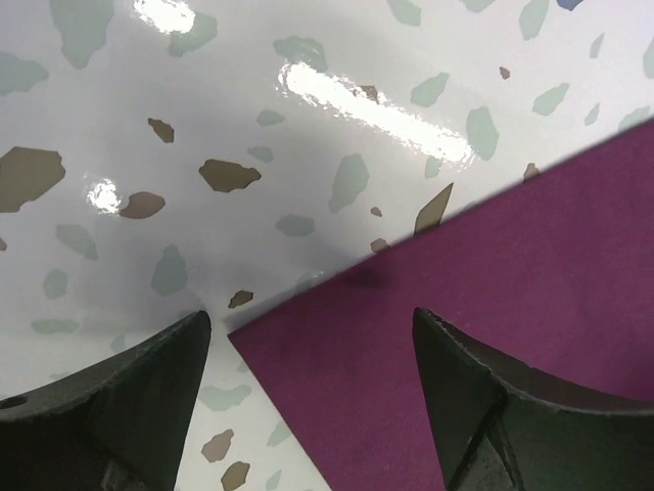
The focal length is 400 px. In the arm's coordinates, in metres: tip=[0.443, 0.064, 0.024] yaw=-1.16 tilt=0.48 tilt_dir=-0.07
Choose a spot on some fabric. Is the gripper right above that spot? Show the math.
Fabric: pixel (542, 271)
Going straight down, the gripper lands at: (306, 299)
Gap right in the picture ≈ 0.111 m
Gap up in the picture ≈ -0.001 m
Picture right, in the arm's axes = (cos(yaw), sin(yaw)) = (cos(-1.16), sin(-1.16)) = (0.399, -0.917)
Picture up, in the arm's axes = (-sin(yaw), cos(yaw)) = (0.917, 0.399)
Move = gap right × picture right + gap up × picture up = 0.111 × (0.399, -0.917) + (-0.001) × (0.917, 0.399) = (0.043, -0.102) m
Target = tip + move = (0.443, 0.064) + (0.043, -0.102) = (0.486, -0.038) m
Length of the move = √(0.043² + (-0.102)²) = 0.111 m
Lined up (within 0.02 m)? 0.111 ≥ 0.02, so no
